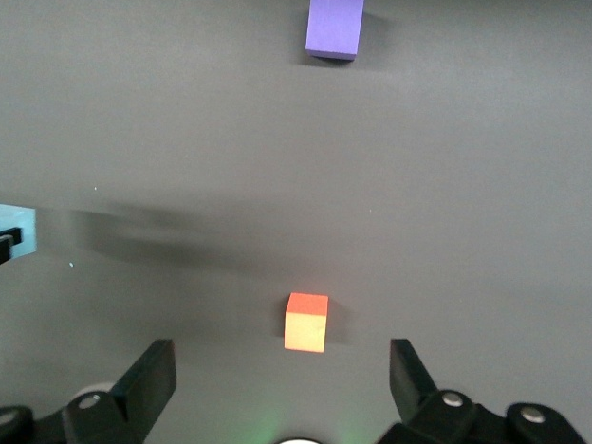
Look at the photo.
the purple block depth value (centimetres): 42.1
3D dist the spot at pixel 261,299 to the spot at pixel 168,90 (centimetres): 34.8
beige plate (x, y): no beige plate in view
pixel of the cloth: not in view
